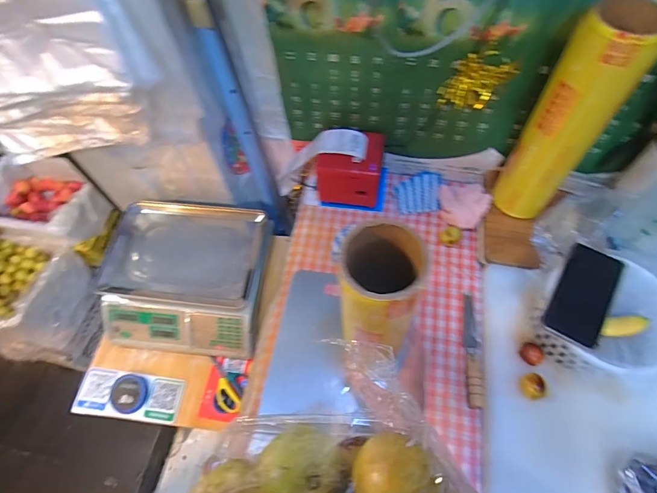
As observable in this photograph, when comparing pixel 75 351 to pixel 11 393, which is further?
pixel 11 393

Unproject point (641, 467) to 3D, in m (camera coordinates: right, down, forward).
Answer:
(0.430, 0.304, 0.528)

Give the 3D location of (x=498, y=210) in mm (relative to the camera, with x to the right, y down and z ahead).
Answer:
(342, -73, 773)

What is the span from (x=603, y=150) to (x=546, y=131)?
0.248 meters

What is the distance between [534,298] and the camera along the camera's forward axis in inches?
24.36

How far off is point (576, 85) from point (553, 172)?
0.176m

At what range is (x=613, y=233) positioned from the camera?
0.707 meters

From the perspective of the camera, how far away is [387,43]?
0.631 meters

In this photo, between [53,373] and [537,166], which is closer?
[537,166]

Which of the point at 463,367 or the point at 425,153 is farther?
the point at 425,153

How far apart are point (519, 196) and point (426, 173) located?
0.670ft

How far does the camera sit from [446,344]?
67.7 centimetres

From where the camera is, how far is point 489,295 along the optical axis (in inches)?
27.90

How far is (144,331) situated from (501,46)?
87.4 cm

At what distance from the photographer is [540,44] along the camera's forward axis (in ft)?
2.010

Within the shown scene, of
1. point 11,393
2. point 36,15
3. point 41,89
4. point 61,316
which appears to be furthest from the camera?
point 11,393

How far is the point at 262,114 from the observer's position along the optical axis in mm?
812

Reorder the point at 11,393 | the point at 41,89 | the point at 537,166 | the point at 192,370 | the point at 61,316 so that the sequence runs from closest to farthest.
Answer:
the point at 41,89
the point at 537,166
the point at 192,370
the point at 61,316
the point at 11,393

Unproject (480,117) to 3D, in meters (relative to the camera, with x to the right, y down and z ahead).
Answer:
(0.291, -0.247, 0.734)

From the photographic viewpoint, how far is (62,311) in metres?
1.195

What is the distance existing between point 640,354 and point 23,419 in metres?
1.940

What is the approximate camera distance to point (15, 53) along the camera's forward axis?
0.465 metres

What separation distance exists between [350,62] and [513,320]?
53.0 cm
